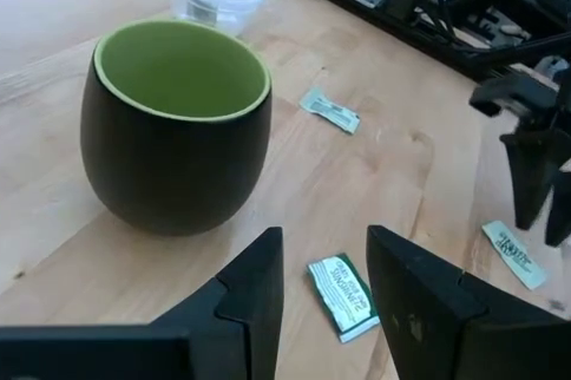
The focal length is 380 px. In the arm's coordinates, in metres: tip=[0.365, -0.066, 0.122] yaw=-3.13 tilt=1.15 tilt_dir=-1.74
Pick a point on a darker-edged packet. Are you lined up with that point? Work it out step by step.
Darker-edged packet: at (342, 299)
Where the gripper would land if it went straight down: (217, 371)
Gap right in the picture ~ 0.075 m
Gap up in the picture ~ 0.050 m
Picture right, in the arm's axes = (cos(yaw), sin(yaw)) = (cos(-3.13), sin(-3.13)) = (-1.000, -0.012)
Picture up, in the arm's axes = (-sin(yaw), cos(yaw)) = (0.012, -1.000)
Move = gap right * picture right + gap up * picture up = 0.075 * (-1.000, -0.012) + 0.050 * (0.012, -1.000) = (-0.074, -0.051) m
Target = tip + move = (0.365, -0.066) + (-0.074, -0.051) = (0.291, -0.117) m
Length of the move = sqrt((-0.074)**2 + (-0.051)**2) = 0.090 m
Lined up (within 0.02 m)? 0.090 >= 0.02, so no
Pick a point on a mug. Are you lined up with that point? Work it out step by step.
Mug: at (179, 122)
Where the gripper would land if it went straight down: (217, 371)
Gap right in the picture ~ -0.048 m
Gap up in the picture ~ 0.067 m
Picture right, in the arm's axes = (cos(yaw), sin(yaw)) = (cos(-3.13), sin(-3.13)) = (-1.000, -0.012)
Picture up, in the arm's axes = (-sin(yaw), cos(yaw)) = (0.012, -1.000)
Move = gap right * picture right + gap up * picture up = -0.048 * (-1.000, -0.012) + 0.067 * (0.012, -1.000) = (0.049, -0.066) m
Target = tip + move = (0.365, -0.066) + (0.049, -0.066) = (0.414, -0.132) m
Length of the move = sqrt(0.049**2 + (-0.066)**2) = 0.082 m
Lined up (within 0.02 m)? 0.082 >= 0.02, so no
